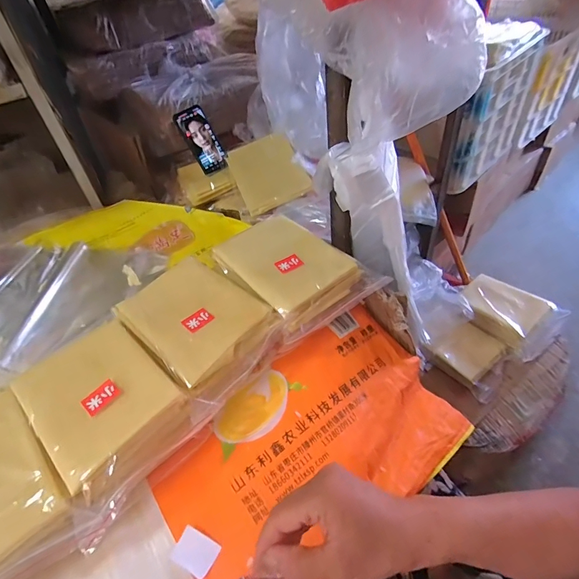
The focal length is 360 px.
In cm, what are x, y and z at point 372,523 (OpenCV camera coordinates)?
(5.5, 15.4, 24.1)

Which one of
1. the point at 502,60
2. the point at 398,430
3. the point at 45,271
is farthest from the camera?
the point at 502,60

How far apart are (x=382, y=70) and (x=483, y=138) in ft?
2.946

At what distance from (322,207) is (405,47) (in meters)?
0.453

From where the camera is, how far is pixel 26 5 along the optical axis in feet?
3.304

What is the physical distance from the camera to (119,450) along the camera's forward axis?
0.399 meters

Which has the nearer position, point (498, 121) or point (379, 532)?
point (379, 532)

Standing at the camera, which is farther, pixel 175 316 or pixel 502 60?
pixel 502 60

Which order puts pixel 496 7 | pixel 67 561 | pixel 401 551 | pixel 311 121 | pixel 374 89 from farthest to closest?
1. pixel 496 7
2. pixel 311 121
3. pixel 67 561
4. pixel 374 89
5. pixel 401 551

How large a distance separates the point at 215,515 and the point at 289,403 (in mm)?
158

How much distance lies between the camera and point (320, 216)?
772mm

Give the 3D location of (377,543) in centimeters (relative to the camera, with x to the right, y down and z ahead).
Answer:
(5.8, 16.6, 23.7)

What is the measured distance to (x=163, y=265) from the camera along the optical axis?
0.749 m

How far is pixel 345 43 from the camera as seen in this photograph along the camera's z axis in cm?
37.7

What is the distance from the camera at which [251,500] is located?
0.429 metres

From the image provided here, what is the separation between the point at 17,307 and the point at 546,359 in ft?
4.015

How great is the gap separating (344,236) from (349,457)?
0.355 meters

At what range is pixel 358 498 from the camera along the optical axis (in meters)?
0.247

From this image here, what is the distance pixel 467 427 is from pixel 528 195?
2068 mm

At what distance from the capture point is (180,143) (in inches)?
35.79

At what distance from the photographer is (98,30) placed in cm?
101.4

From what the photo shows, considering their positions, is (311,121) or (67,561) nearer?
(67,561)

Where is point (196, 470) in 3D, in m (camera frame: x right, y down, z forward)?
(-0.119, 0.232, 0.466)
